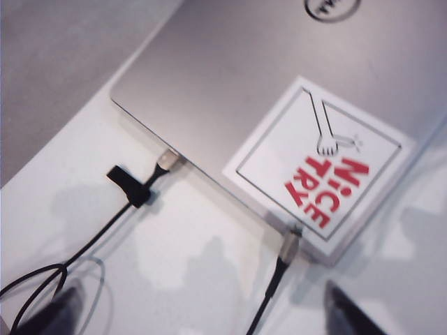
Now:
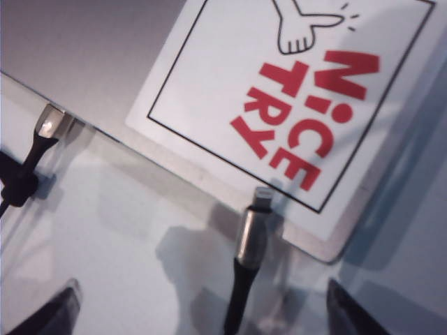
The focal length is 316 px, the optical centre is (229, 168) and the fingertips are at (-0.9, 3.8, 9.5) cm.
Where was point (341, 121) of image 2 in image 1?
[345, 196]
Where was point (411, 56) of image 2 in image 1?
[385, 171]
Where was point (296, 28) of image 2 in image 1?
[328, 141]
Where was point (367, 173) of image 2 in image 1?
[354, 224]
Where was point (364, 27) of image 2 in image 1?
[364, 149]
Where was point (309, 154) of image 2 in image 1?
[325, 209]
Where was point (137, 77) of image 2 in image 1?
[233, 148]
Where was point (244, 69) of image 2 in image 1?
[296, 157]
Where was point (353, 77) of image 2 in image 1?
[354, 174]
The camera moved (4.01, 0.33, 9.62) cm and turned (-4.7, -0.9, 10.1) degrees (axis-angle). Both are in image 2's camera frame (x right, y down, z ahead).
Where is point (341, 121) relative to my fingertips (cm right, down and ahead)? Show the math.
Match in image 1: (345, 196)
Lens distortion: small
Corrected for the turn = (345, 196) rotated by (4.7, 0.9, -10.1) degrees = (351, 149)
Disparity in y = 149 - 121 = 28 px
Pixels from centre = 149 - 168 = -19 px
Depth = (focal length * move down - pixels from centre * move ahead) / disparity = (316 * 0.33 - (-19) * 9.62) / 28 = (104.28 - (-182.78)) / 28 = 287.06 / 28 = 10.3 cm
Right of the camera = (x - centre x) * depth / focal length = (341 - 229) * 10.3 / 316 = 3.7 cm
Down from the camera = (y - centre y) * depth / focal length = (121 - 168) * 10.3 / 316 = -1.5 cm
Offset = (right, down, depth) - fingertips = (3.7, -1.5, 10.3) - (-0.9, 3.8, 9.5) = (4.6, -5.3, 0.8) cm
If I closed now, would that point be between the fingertips? no
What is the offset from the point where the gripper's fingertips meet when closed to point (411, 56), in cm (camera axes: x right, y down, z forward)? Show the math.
Match in image 1: (385, 171)
Lens distortion: small
Corrected for the turn = (385, 171) rotated by (4.7, 0.9, -10.1) degrees = (388, 117)
Disparity in y = 117 - 56 = 61 px
Pixels from centre = 117 - 168 = -51 px
Depth = (focal length * move down - pixels from centre * move ahead) / disparity = (316 * 0.33 - (-51) * 9.62) / 61 = (104.28 - (-490.62)) / 61 = 594.9 / 61 = 9.8 cm
Right of the camera = (x - centre x) * depth / focal length = (411 - 229) * 9.8 / 316 = 5.6 cm
Down from the camera = (y - centre y) * depth / focal length = (56 - 168) * 9.8 / 316 = -3.5 cm
Offset = (right, down, depth) - fingertips = (5.6, -3.5, 9.8) - (-0.9, 3.8, 9.5) = (6.5, -7.3, 0.3) cm
If I closed now, would that point be between the fingertips? no
